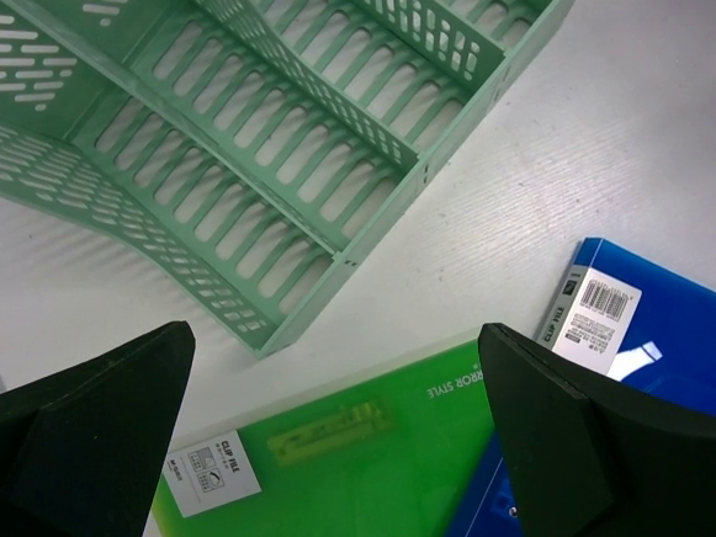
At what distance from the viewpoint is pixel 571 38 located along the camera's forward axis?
36.7 centimetres

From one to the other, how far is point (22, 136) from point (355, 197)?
0.780ft

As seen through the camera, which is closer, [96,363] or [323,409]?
[96,363]

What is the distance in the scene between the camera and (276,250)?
38.4cm

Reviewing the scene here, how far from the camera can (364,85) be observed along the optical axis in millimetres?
381

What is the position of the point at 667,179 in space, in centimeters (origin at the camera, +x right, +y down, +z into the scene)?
(22.7, -6.6, 35.4)

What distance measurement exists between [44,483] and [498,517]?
1.088 feet

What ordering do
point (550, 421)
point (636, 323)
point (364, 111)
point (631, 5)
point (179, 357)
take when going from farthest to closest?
point (631, 5) > point (636, 323) > point (364, 111) > point (179, 357) > point (550, 421)

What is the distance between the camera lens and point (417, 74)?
14.81 inches

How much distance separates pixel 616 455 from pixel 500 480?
29.8 centimetres

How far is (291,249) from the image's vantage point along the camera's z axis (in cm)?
38.4

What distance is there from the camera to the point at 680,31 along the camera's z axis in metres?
0.358

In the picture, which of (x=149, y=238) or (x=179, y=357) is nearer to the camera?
(x=179, y=357)

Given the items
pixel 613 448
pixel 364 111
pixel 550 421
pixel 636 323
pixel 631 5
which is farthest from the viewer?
pixel 631 5

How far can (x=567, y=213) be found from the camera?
362mm

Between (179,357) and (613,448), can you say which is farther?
(179,357)

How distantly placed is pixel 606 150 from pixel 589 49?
0.078 m

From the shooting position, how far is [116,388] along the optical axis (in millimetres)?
102

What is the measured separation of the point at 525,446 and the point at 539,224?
280mm

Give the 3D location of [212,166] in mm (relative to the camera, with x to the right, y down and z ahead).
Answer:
(-119, -83, 394)

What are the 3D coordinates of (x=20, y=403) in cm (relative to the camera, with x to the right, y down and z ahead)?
(-5.9, 2.4, 8.2)

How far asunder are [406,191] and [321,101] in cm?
11.1

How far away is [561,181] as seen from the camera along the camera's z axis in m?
0.363
